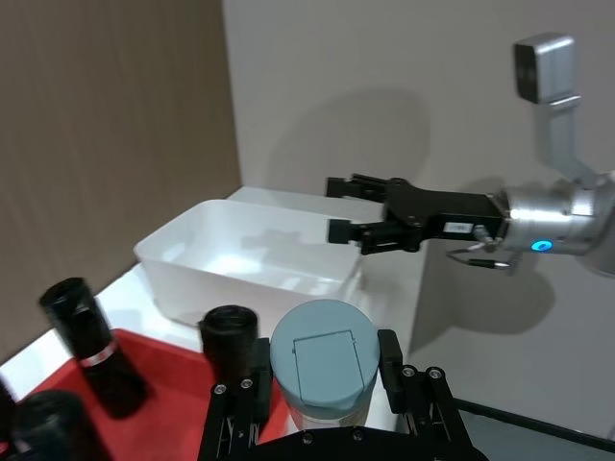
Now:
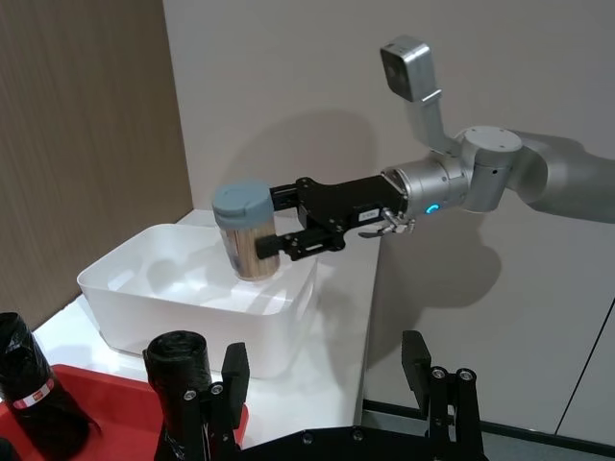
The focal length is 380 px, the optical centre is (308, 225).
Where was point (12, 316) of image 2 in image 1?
[77, 281]
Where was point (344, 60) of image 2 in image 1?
[404, 33]
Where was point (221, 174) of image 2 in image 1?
[272, 152]
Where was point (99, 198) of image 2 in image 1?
[156, 172]
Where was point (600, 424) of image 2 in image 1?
out of view
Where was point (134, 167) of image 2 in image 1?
[188, 143]
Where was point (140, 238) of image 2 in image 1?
[194, 213]
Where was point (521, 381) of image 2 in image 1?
[576, 382]
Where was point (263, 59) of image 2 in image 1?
[319, 33]
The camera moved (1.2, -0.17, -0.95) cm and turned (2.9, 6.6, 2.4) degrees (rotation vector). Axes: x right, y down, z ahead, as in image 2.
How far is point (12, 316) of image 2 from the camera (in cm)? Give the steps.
Match in image 1: (77, 281)
Lens distortion: small
Without the rotation = (77, 281) rotated by (-2.9, -6.6, -2.4) degrees = (13, 318)
Parallax in y = 318 - 316 = 2 px, too small to triangulate
Estimated depth ≈ 34.3 cm
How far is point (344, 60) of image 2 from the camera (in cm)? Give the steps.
Match in image 1: (404, 33)
Lens distortion: small
Without the rotation = (404, 33) rotated by (-2.9, -6.6, -2.4) degrees = (350, 57)
Parallax in x = 350 - 344 = 6 px, too small to triangulate
Estimated depth ≈ 74.8 cm
